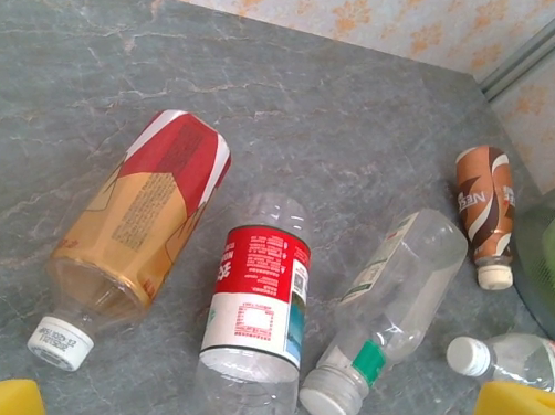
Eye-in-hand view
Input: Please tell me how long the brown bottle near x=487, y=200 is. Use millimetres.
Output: about 167 millimetres
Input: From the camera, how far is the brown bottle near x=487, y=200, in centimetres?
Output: about 47.4 centimetres
